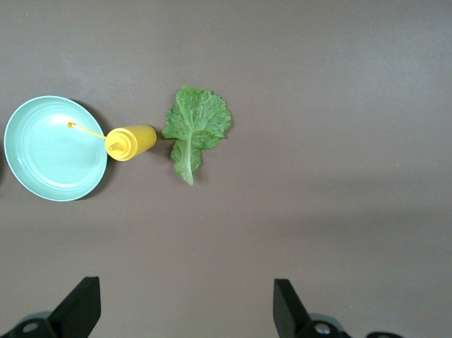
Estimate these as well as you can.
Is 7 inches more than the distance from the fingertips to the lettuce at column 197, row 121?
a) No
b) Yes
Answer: a) No
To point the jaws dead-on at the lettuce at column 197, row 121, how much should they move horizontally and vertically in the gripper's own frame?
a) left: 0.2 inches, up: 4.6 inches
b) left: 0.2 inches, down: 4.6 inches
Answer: a) left: 0.2 inches, up: 4.6 inches
